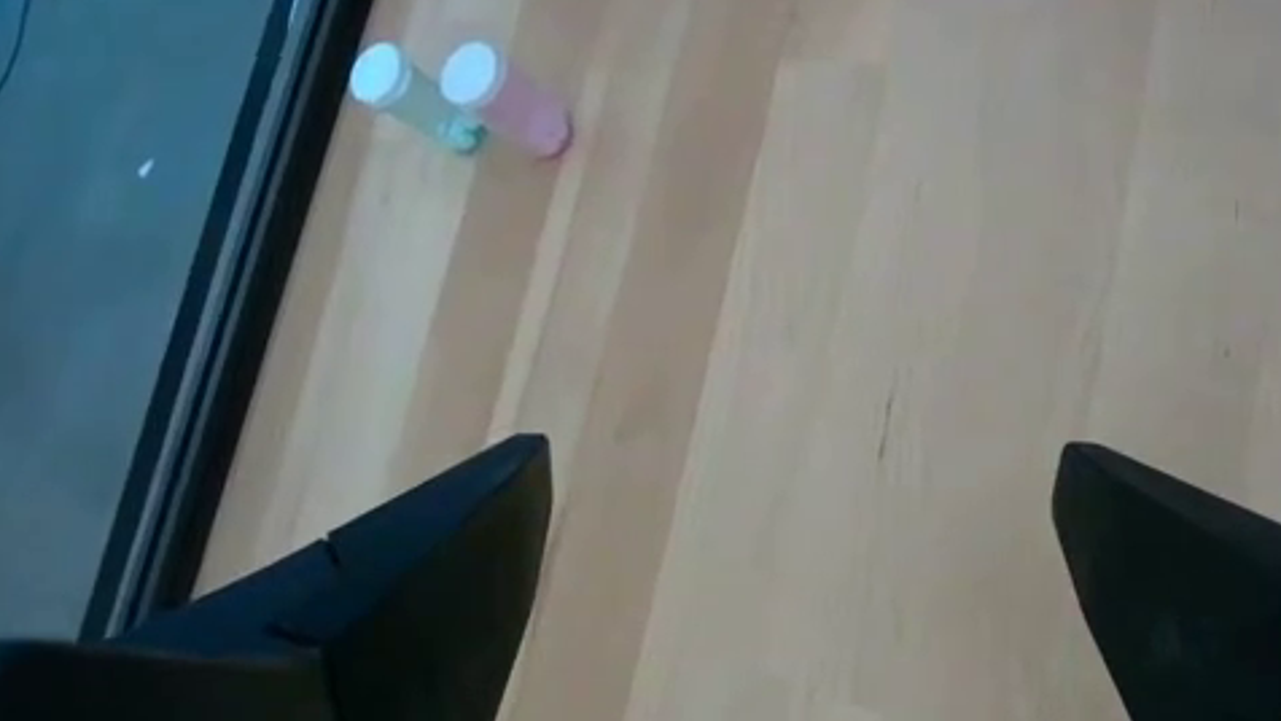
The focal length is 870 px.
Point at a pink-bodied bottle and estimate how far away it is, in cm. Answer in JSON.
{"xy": [488, 87], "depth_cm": 34.1}
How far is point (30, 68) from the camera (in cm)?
223.8
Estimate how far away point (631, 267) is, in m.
0.371
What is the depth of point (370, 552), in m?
0.073
